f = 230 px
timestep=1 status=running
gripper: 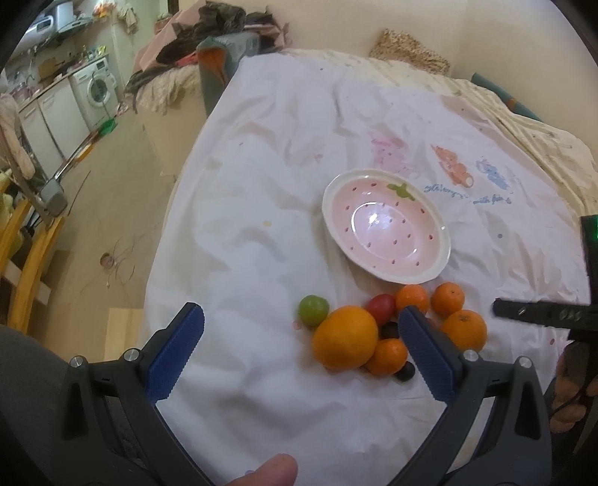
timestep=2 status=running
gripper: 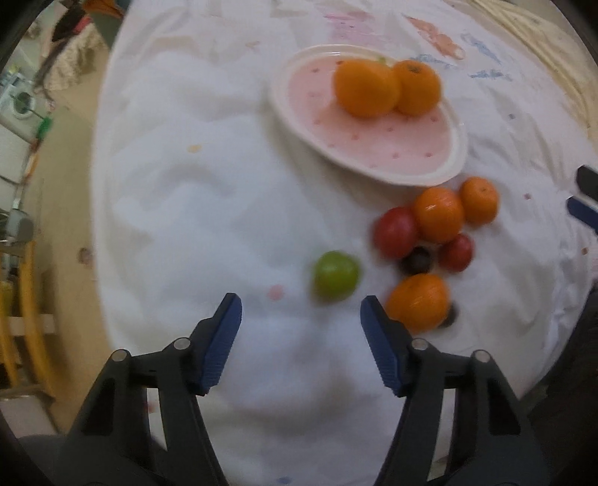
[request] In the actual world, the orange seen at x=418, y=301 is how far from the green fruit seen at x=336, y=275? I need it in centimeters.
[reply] About 5.5 centimeters
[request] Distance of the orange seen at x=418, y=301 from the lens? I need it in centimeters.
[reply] About 12.4 centimeters
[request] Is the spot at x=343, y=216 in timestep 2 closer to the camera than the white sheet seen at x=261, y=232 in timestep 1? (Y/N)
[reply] Y
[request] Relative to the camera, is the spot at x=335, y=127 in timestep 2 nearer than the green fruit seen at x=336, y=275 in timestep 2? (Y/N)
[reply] N
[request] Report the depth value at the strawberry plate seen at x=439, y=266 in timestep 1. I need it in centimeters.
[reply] About 26.2 centimeters
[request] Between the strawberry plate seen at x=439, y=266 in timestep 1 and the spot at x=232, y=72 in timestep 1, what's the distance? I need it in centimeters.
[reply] About 54.4 centimeters
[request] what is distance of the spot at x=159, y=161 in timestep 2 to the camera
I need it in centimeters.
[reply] About 15.4 centimeters
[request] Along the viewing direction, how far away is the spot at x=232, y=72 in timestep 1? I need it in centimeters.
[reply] About 39.5 centimeters
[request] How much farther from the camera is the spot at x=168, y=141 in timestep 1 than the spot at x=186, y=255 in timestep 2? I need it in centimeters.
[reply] 60.4 centimeters
